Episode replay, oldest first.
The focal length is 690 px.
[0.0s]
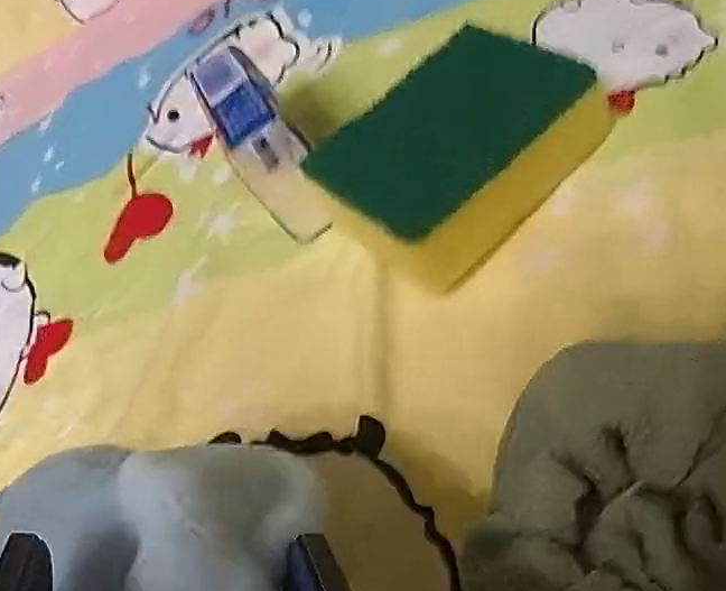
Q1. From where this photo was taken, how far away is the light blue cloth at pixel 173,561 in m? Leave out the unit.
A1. 0.114

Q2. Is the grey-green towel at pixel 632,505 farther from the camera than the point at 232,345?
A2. no

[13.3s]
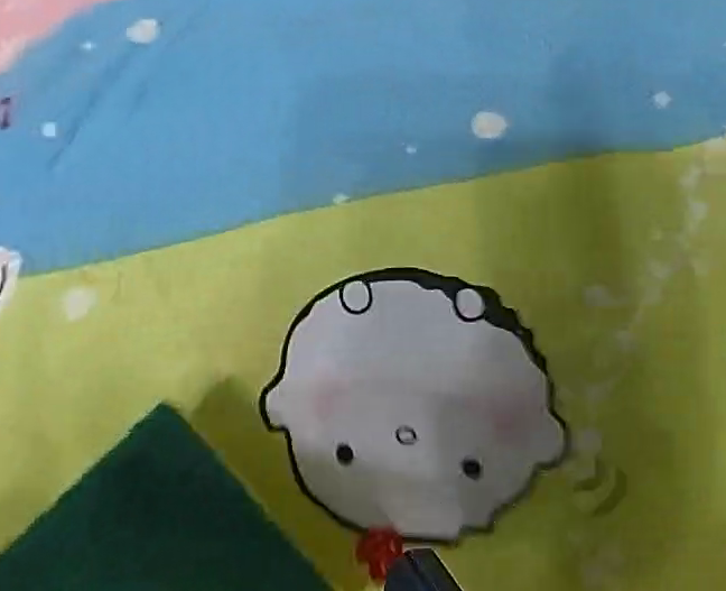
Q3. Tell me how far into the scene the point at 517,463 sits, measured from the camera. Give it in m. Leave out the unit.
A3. 0.160

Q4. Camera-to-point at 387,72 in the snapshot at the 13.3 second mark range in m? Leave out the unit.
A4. 0.216

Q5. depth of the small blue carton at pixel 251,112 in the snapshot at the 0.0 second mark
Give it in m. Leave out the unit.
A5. 0.227

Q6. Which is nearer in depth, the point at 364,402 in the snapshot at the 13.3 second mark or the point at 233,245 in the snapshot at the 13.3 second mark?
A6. point at 364,402 in the snapshot at the 13.3 second mark

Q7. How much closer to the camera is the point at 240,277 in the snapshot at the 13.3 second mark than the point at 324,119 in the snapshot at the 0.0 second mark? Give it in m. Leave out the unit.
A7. 0.102

